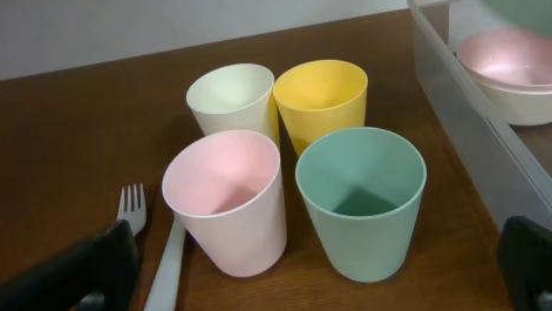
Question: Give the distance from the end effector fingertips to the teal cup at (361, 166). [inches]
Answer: 6.9 inches

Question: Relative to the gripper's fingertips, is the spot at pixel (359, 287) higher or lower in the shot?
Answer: lower

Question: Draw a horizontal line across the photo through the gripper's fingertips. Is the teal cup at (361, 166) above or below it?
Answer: above

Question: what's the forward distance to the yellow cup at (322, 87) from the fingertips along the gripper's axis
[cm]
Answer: 24.7 centimetres

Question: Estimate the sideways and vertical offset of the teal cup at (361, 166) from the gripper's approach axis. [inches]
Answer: right by 1.1 inches and down by 3.3 inches

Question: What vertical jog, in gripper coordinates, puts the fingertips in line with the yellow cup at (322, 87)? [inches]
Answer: down by 2.6 inches

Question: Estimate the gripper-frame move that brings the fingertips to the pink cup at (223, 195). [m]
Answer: left by 0.075 metres, down by 0.116 metres and forward by 0.157 metres

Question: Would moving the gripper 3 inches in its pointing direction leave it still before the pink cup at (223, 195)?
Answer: yes

